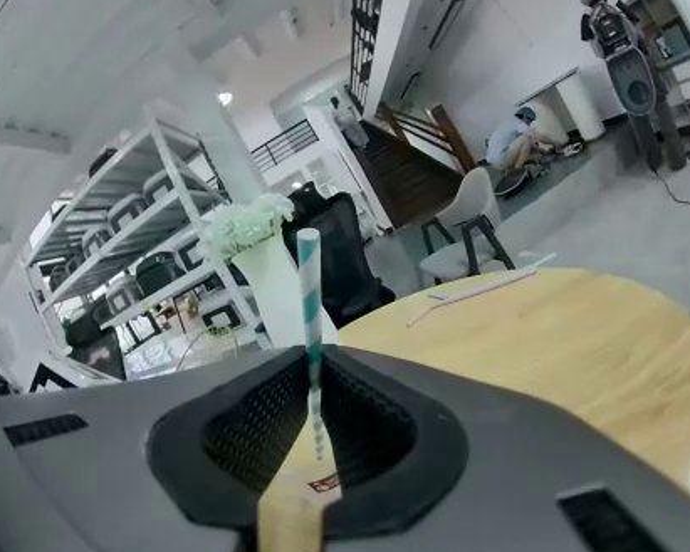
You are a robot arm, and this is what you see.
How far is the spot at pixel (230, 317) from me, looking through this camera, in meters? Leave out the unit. 1.415
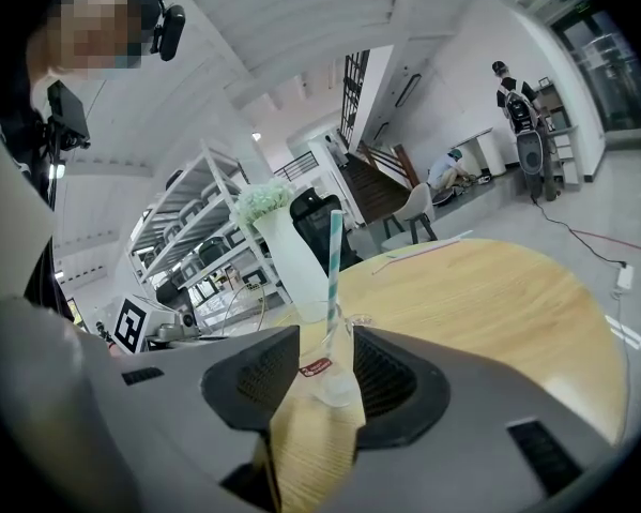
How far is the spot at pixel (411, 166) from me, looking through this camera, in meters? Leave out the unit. 2.938
